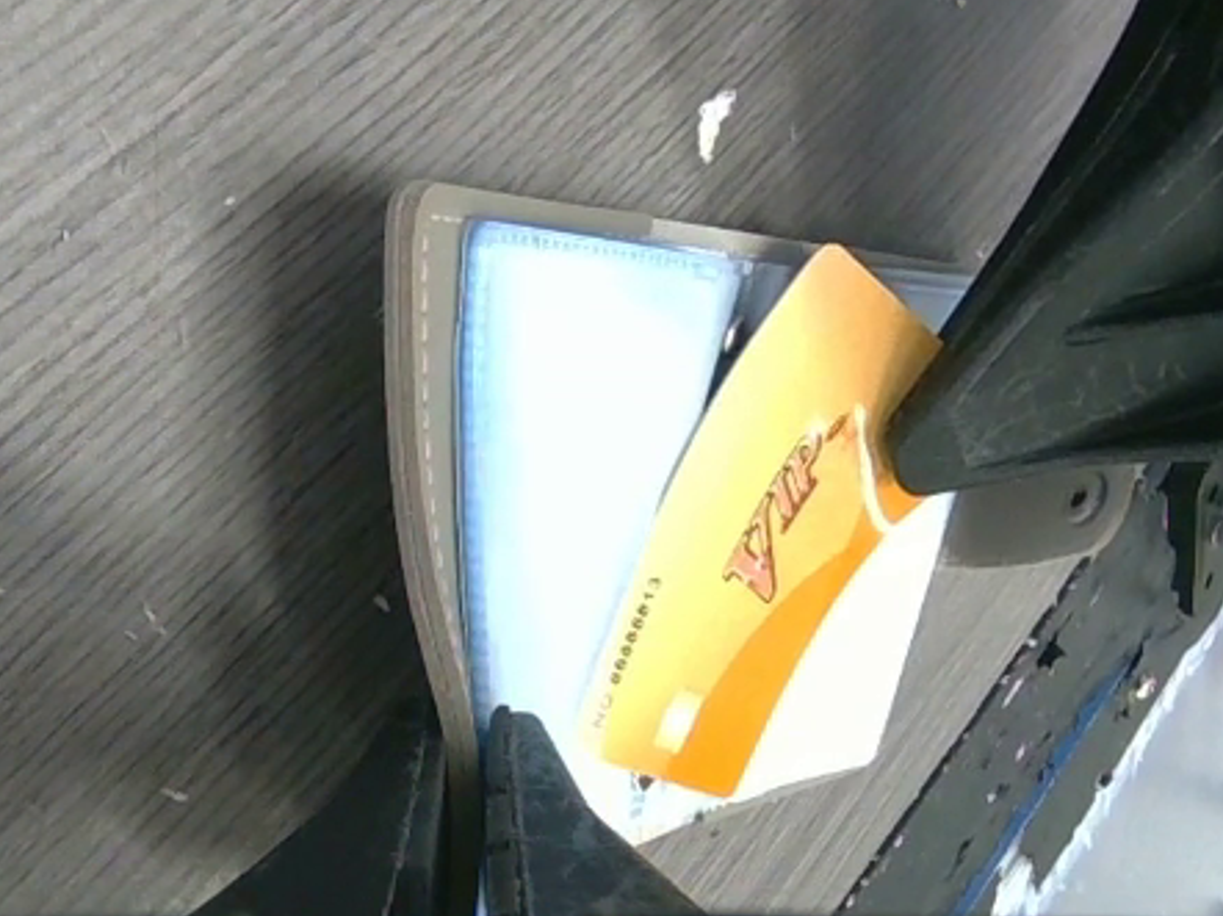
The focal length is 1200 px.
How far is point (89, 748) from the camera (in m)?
0.131
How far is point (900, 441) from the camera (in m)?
0.194
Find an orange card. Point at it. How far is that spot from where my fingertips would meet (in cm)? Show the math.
Where the fingertips would meet: pixel (452, 727), depth ≈ 14.9 cm
Orange card: pixel (784, 505), depth ≈ 19.3 cm
Forward = object depth - fingertip depth = 19.3 - 14.9 = 4.4 cm
Right of the fingertips ≈ 5.3 cm
Down from the fingertips ≈ -3.0 cm
Distance = sqrt(forward^2 + right^2 + down^2) = sqrt(4.4^2 + 5.3^2 + (-3.0)^2) = 7.5 cm
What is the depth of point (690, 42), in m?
0.161
